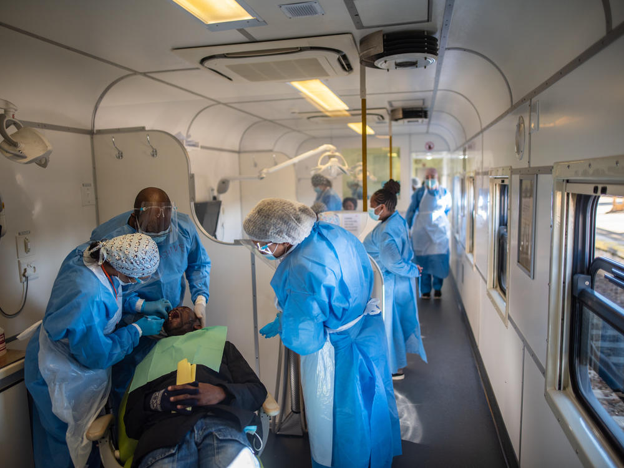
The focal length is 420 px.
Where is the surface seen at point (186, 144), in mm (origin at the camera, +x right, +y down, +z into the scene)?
(-1516, -1080, 5070)

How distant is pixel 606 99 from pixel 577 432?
4.00ft

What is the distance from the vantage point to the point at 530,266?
238 cm

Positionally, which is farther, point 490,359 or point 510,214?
point 490,359

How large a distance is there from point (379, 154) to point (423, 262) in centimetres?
378

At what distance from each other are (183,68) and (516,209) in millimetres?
2666

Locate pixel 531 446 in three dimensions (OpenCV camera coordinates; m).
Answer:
(1.19, 1.15, 2.28)

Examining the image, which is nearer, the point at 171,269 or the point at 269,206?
the point at 269,206

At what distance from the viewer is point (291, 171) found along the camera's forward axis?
733 centimetres

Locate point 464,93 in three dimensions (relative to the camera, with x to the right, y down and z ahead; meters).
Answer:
(1.55, -1.42, 4.27)

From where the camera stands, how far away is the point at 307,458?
2.95 m

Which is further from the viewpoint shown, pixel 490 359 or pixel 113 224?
pixel 490 359

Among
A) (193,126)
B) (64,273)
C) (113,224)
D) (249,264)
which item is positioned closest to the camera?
(64,273)

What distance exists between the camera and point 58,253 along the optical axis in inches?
126

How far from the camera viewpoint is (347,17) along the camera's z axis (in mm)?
2295

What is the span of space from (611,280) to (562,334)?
0.42 m

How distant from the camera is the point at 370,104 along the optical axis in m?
5.54

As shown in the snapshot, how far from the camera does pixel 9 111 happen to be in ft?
7.79

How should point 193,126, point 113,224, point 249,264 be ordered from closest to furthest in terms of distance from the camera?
1. point 113,224
2. point 249,264
3. point 193,126

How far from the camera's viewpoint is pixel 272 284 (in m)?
2.38

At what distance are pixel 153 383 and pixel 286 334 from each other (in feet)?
2.50

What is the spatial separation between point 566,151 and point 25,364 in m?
2.80

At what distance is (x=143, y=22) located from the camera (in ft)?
7.57
